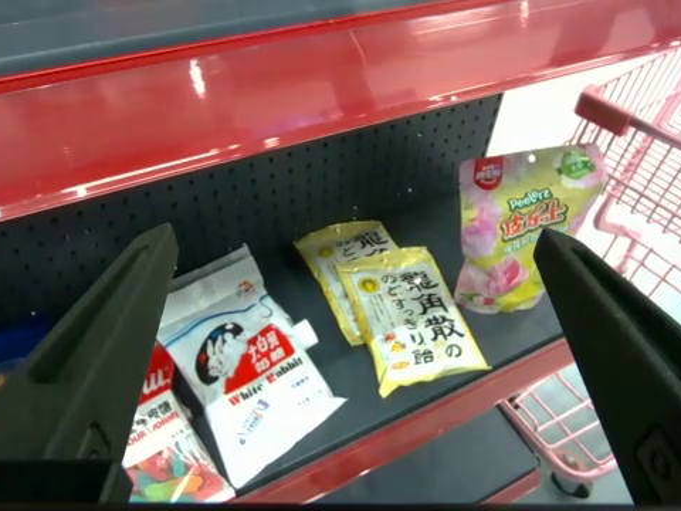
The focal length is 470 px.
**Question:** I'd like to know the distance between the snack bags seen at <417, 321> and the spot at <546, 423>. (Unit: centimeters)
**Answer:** 60.3 cm

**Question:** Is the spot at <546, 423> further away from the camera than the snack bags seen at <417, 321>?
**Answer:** yes

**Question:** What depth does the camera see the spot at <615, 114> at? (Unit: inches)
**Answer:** 22.1 in

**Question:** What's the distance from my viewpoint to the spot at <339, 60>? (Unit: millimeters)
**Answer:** 174 mm

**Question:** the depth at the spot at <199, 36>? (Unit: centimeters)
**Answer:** 15.4 cm

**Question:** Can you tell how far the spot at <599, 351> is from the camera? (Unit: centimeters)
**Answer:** 10.4 cm

